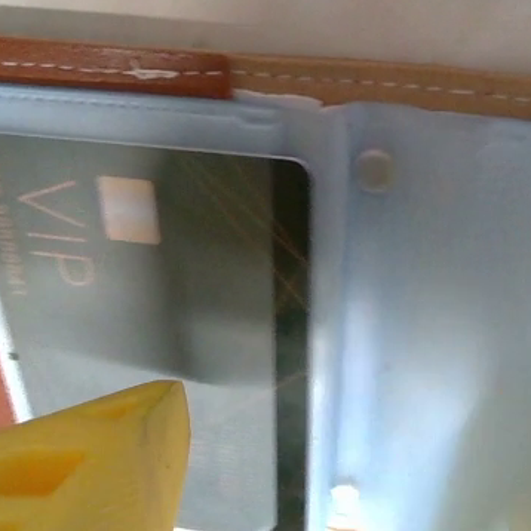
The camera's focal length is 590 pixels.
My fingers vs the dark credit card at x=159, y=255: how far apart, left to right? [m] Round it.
left: 0.03

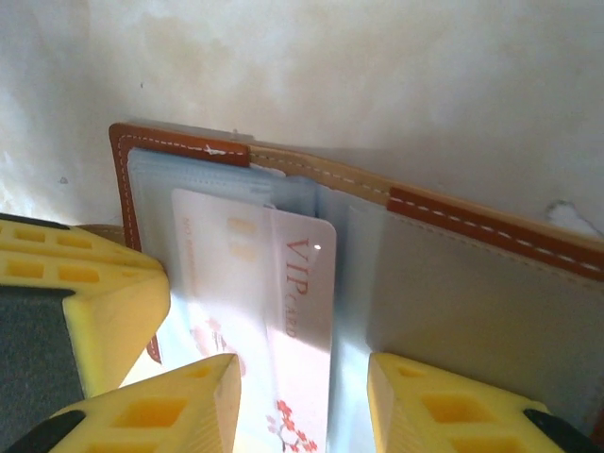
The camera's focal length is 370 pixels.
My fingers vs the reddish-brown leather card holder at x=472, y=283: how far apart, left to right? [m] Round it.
right: 0.04

